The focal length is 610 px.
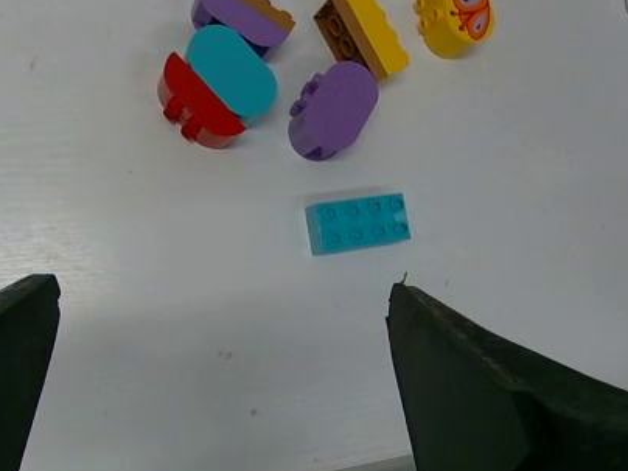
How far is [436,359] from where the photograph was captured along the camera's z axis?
0.115 metres

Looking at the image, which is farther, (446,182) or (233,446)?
(446,182)

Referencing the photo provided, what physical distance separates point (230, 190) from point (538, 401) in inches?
12.68

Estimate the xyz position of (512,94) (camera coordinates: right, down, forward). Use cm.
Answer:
(14.8, -10.7, 47.7)

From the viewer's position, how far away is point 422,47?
45.3 cm

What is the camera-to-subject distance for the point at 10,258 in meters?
0.333

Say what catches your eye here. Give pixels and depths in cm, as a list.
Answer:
- loose bricks [237, 73]: 36.4 cm

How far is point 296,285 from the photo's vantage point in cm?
39.6

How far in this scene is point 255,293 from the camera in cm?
38.6

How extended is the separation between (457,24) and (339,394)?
26.1 centimetres

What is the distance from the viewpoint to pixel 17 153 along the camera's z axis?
0.341 m

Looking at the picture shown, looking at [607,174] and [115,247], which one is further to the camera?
[607,174]

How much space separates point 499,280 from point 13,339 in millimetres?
388

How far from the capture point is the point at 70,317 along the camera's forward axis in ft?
1.125

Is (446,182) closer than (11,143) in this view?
No

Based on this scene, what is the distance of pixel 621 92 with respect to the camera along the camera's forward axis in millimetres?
517

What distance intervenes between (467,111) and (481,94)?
0.063 feet

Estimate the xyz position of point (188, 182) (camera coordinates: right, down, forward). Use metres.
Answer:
(-0.079, -0.033, 0.377)
